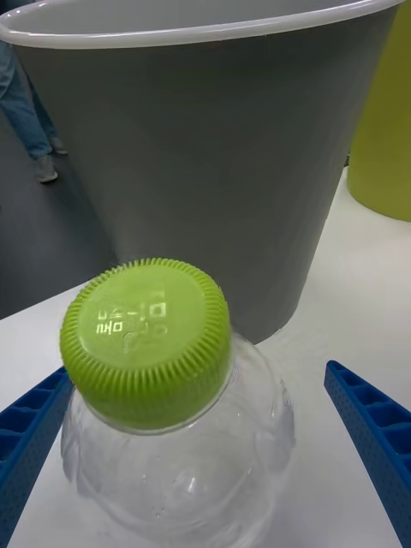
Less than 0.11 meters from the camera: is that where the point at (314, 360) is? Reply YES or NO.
NO

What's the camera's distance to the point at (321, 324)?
Roughly 0.298 meters

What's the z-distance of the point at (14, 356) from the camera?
Roughly 0.303 meters

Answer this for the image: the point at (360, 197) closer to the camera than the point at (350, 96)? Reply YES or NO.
NO

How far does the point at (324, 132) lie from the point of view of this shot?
Roughly 0.156 meters

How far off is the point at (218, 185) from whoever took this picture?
Roughly 0.158 meters

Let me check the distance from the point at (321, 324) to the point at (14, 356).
Roughly 0.277 meters

